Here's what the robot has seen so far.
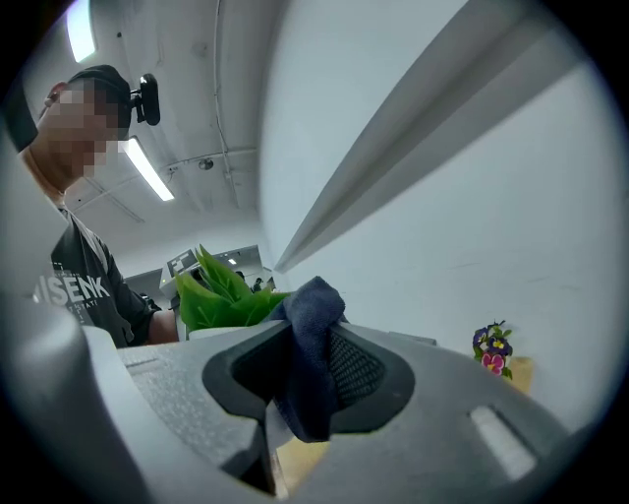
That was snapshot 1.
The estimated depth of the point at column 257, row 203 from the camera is 2.91 m.
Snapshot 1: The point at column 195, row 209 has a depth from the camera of 2.65 m.
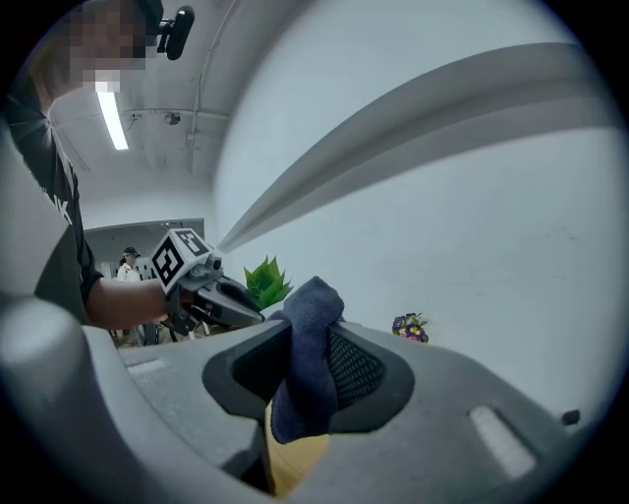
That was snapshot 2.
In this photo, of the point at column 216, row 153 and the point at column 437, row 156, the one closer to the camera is the point at column 437, row 156.
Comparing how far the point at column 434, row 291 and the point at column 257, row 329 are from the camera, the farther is the point at column 434, row 291.
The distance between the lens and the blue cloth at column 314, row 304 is 0.10 m.
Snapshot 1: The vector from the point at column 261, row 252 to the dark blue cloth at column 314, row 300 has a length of 3.24 m.
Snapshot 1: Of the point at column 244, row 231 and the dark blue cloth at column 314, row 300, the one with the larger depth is the point at column 244, row 231.
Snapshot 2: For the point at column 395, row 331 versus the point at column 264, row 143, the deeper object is the point at column 264, row 143.
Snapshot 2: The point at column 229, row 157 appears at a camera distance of 1.31 m.
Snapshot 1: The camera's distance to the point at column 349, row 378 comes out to 0.07 m.
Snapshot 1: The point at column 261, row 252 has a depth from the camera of 3.13 m.
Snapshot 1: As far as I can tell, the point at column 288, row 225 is 1.16 m from the camera.
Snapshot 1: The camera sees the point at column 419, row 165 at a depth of 0.34 m.
